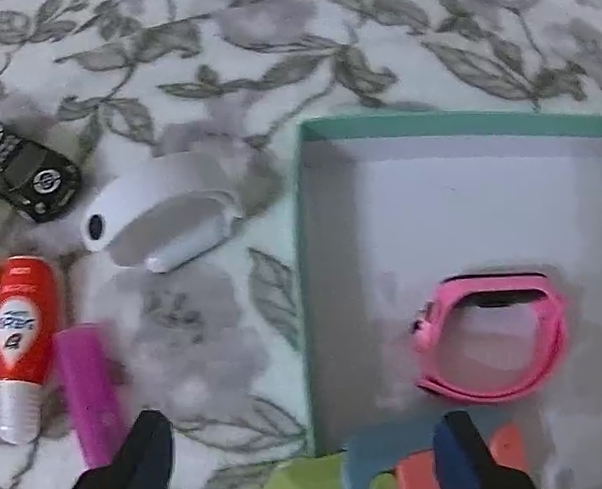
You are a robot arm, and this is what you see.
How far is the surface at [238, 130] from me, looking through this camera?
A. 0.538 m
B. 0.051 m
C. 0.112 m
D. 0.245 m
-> D
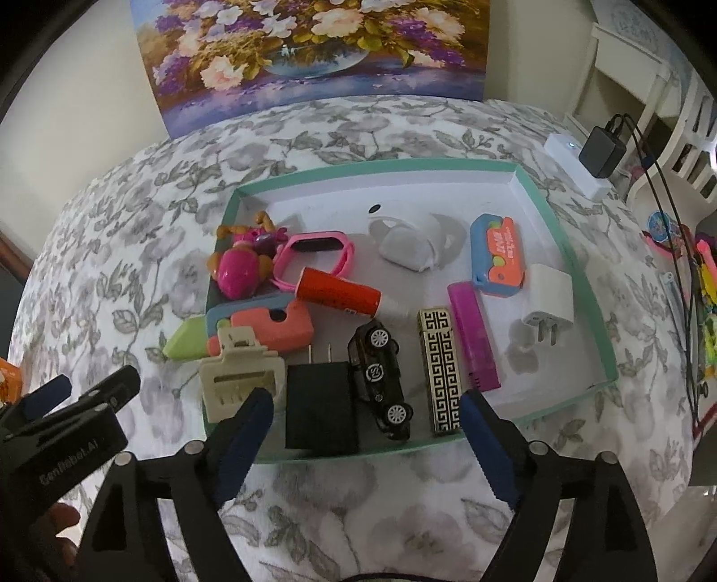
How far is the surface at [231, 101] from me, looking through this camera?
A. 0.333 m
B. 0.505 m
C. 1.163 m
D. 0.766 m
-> A
